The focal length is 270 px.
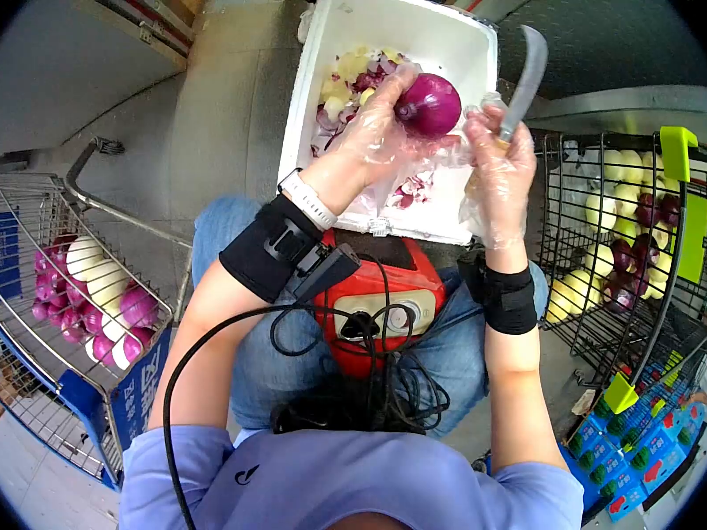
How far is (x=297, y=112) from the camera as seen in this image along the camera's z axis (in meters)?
0.472

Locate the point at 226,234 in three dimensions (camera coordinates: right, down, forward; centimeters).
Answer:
(-14.2, -3.4, 27.8)

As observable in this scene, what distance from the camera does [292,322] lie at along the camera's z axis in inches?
13.46

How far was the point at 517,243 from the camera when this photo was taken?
24.4 centimetres

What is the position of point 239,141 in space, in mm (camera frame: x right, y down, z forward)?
(-372, -403, 763)

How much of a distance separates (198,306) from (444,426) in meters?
0.425

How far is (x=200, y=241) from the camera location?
28.7 cm

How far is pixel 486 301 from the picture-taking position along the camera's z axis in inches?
12.18

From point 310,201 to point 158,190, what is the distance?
2.872 ft

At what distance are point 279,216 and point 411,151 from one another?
0.160m

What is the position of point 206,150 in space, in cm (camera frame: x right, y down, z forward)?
(-49.3, -38.2, 75.4)

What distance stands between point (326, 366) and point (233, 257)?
0.224 metres

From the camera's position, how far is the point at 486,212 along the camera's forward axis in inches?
9.46

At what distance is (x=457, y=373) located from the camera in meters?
0.372

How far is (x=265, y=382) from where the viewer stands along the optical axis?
0.333 m

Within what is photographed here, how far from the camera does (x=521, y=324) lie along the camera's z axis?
278 mm
